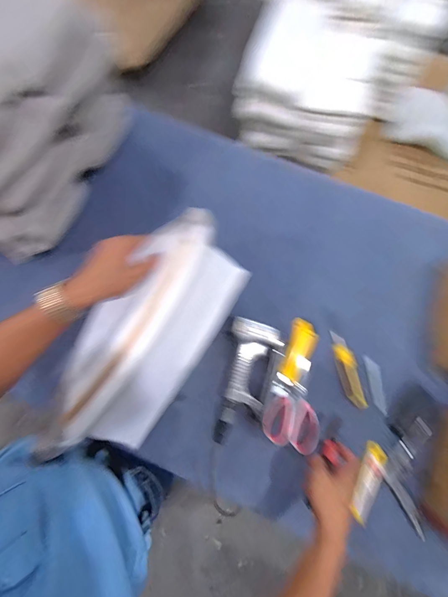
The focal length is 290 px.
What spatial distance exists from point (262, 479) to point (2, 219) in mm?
723

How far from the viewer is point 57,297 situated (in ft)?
1.207

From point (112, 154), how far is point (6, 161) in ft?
0.873

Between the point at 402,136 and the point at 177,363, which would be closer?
the point at 177,363

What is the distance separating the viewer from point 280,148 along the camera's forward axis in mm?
1215

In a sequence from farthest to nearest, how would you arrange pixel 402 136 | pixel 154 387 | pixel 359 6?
1. pixel 402 136
2. pixel 359 6
3. pixel 154 387

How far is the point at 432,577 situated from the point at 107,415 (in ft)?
2.144

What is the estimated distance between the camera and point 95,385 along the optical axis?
0.421m

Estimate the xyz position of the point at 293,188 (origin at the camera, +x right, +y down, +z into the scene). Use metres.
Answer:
(0.191, -0.303, 0.793)

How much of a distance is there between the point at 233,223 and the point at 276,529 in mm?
1251

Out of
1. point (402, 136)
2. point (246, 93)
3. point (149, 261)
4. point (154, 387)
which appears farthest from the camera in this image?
point (402, 136)

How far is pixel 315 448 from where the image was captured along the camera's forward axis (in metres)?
0.567

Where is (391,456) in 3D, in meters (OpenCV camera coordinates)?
(0.344, 0.325, 0.590)

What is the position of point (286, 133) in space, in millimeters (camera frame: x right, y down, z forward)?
(253, -668, 1163)

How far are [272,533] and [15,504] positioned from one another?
1293mm

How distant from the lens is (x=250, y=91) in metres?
1.059

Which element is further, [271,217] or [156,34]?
[156,34]

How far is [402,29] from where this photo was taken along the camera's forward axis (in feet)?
3.852

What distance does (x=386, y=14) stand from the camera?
3.867 feet

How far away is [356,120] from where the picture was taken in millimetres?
1085

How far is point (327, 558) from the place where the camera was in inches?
14.72

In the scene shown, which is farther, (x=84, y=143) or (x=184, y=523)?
(x=184, y=523)

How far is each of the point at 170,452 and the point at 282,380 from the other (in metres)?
0.283
